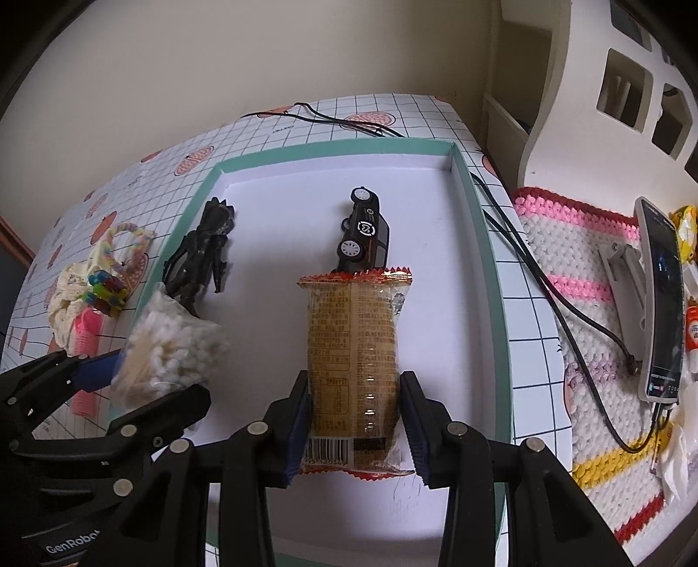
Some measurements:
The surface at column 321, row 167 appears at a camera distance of 21.8 centimetres.
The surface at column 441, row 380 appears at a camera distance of 13.3 centimetres.
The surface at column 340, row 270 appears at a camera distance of 13.8 centimetres.
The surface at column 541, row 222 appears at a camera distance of 18.1 centimetres.
